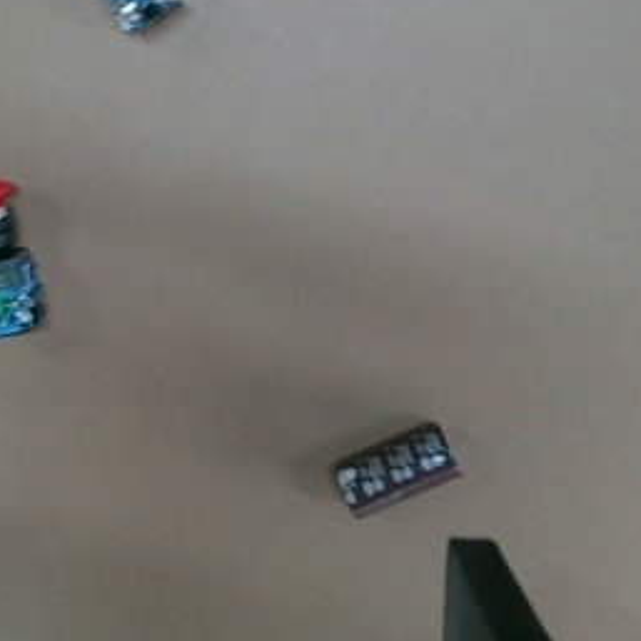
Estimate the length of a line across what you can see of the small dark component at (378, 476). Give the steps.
Actual size: about 6.2 cm
Opposite edges: (339, 493), (447, 447)
Size in pixels = sqrt((447 - 339)^2 + (493 - 447)^2) = 117 px
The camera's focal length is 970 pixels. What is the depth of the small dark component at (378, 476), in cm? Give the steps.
Distance from the camera = focal length * actual size / size in pixels = 970 * 6.2 / 117 = 51.4 cm
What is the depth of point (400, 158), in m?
0.502
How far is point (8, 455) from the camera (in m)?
0.537
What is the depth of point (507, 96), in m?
0.495
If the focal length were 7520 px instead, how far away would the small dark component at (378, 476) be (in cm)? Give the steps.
Distance from the camera = focal length * actual size / size in pixels = 7520 * 6.2 / 117 = 398.5 cm
